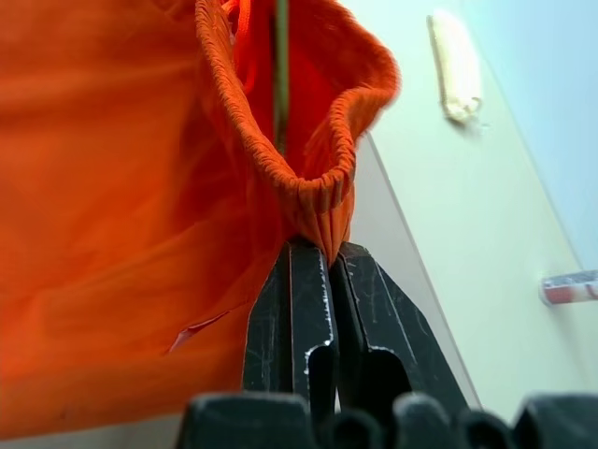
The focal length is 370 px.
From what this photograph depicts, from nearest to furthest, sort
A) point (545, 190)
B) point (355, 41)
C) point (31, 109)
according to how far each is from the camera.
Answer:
1. point (355, 41)
2. point (31, 109)
3. point (545, 190)

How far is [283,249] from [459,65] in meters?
0.531

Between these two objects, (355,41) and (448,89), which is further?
(448,89)

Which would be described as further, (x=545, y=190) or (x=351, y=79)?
(x=545, y=190)

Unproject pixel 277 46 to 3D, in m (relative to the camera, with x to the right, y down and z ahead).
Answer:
(-0.006, -0.061, 0.127)

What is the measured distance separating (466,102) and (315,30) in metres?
0.431

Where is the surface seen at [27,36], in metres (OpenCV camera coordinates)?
(-0.149, -0.105, 0.205)

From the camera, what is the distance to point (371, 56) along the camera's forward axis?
0.113 meters

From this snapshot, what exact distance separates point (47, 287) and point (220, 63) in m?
0.117

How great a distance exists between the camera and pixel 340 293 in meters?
0.072

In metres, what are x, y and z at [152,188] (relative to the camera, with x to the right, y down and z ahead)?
(-0.070, -0.017, 0.183)

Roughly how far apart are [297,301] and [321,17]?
0.100 meters

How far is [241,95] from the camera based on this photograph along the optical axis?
102 mm

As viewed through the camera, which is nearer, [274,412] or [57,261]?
[274,412]

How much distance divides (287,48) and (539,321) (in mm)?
500

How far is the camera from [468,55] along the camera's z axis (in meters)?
0.551

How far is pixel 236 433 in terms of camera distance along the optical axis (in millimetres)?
45

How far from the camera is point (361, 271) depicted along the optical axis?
73 mm

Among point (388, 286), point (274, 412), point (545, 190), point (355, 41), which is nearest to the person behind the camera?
point (274, 412)

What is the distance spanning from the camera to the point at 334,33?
0.395 feet

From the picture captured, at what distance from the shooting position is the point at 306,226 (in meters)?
0.078

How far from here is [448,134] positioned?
48.7 cm

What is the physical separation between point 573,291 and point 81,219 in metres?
0.548
